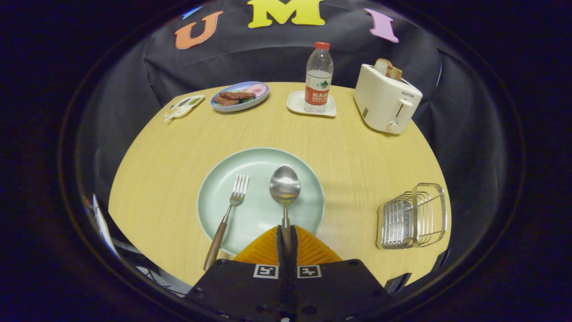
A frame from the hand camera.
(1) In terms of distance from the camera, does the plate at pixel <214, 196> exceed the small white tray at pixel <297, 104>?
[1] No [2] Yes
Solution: 1
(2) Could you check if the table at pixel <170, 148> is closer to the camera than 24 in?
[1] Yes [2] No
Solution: 1
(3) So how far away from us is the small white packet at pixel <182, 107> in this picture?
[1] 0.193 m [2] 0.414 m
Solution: 2
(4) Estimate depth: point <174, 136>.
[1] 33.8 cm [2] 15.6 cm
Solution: 1
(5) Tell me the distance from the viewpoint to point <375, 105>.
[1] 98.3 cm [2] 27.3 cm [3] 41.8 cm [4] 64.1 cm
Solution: 2
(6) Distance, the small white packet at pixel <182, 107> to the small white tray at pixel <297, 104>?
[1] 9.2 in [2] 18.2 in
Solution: 2
